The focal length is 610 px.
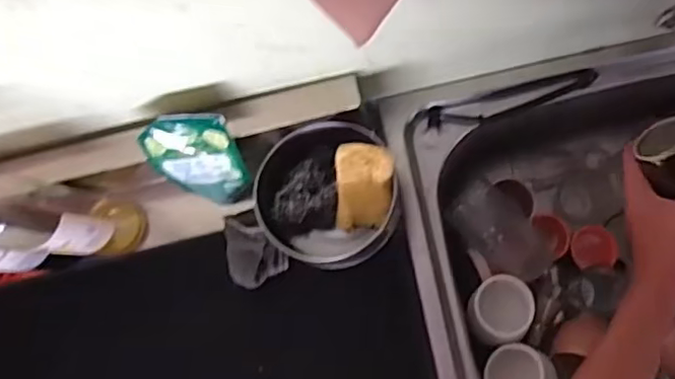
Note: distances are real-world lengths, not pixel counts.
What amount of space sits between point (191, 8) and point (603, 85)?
1.556 ft

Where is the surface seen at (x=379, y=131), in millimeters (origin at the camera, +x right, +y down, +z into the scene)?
(50, -68, 704)

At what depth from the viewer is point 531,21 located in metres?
0.571

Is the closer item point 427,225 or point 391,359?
point 427,225

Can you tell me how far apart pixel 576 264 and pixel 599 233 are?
2.39 inches

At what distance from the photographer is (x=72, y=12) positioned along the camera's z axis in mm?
455

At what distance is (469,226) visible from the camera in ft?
2.330

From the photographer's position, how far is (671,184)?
0.503 metres

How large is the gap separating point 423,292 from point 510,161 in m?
0.308

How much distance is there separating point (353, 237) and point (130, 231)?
251 millimetres

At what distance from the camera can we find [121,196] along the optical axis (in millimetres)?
737

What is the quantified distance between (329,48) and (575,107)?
49.7cm

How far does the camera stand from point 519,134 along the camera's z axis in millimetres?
930

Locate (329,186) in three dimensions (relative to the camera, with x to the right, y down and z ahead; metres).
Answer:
(-0.006, -0.003, 0.642)

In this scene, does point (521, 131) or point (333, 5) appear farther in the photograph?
point (521, 131)

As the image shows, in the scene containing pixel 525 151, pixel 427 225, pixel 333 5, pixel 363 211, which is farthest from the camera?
pixel 525 151

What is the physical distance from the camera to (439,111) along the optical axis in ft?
2.309

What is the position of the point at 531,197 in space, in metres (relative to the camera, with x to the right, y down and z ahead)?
(0.258, 0.011, 0.781)

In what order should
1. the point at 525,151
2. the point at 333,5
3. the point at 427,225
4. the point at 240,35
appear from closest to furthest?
the point at 333,5 → the point at 240,35 → the point at 427,225 → the point at 525,151

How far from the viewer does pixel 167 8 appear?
1.510 ft

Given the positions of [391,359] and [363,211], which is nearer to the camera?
[363,211]

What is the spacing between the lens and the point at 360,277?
2.763 feet

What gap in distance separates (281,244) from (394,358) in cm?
30.8
